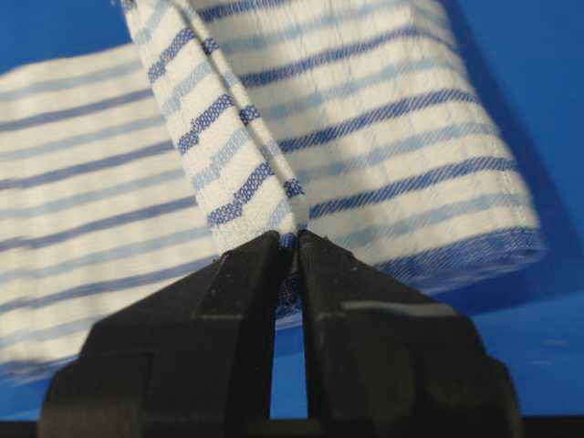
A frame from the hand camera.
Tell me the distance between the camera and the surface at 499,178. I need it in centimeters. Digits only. 20.5
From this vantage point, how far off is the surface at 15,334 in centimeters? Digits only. 22.2
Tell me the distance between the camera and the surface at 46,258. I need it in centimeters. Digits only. 23.0
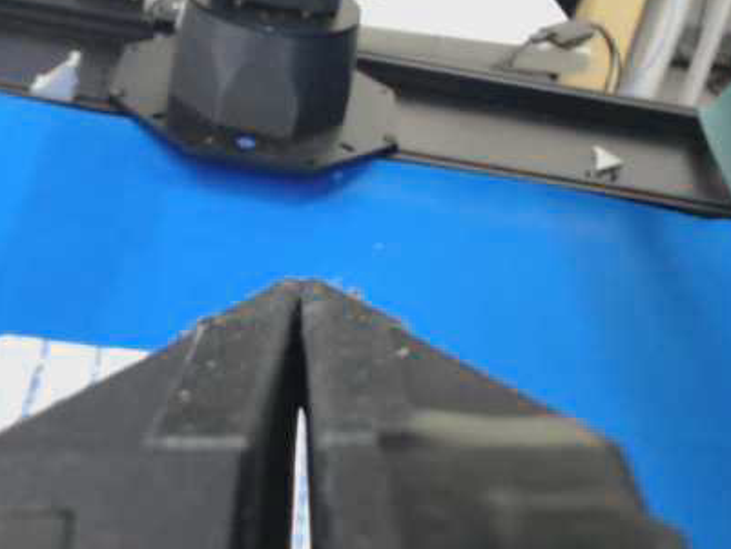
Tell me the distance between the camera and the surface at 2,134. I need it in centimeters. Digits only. 77.1
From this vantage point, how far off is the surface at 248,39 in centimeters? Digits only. 75.9
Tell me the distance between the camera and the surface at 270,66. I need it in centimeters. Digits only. 77.0
